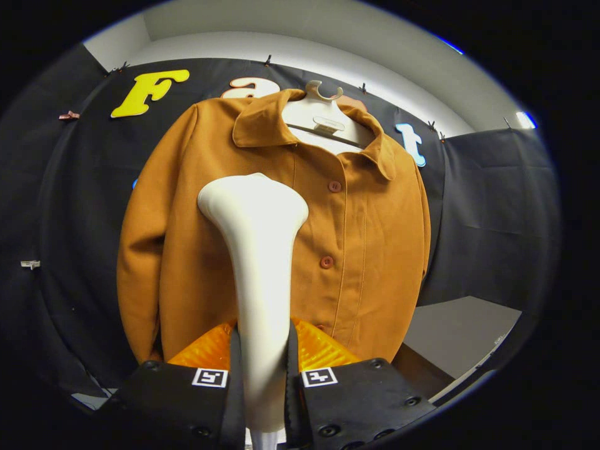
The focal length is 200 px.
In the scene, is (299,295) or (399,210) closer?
(299,295)

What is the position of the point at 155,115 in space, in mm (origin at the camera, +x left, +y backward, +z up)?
(459, -467, 441)

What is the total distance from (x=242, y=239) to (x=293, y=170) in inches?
5.12

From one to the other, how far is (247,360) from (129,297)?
0.179 m

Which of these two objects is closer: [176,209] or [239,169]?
[176,209]

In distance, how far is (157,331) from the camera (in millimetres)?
173

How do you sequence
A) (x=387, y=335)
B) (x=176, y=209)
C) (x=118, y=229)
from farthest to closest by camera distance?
1. (x=118, y=229)
2. (x=387, y=335)
3. (x=176, y=209)

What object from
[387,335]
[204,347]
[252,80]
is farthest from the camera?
[252,80]

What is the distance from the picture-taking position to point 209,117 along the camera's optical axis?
21.1cm

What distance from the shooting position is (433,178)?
0.904 metres

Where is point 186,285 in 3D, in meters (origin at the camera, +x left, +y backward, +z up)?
(0.112, -0.174, -0.070)

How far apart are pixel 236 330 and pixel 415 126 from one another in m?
1.275

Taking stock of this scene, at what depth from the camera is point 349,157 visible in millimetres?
240

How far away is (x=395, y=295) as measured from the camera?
0.249 metres

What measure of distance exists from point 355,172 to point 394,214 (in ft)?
0.280

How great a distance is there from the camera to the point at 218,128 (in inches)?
8.29

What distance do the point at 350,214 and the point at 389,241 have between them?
0.073m

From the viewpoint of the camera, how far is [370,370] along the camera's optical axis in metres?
0.062

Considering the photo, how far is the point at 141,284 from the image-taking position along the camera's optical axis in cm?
16.5

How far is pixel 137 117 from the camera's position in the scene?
0.440 meters

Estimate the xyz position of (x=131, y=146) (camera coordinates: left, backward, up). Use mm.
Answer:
(521, -443, 306)

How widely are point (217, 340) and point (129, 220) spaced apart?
0.585 ft

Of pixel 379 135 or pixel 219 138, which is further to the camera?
pixel 379 135
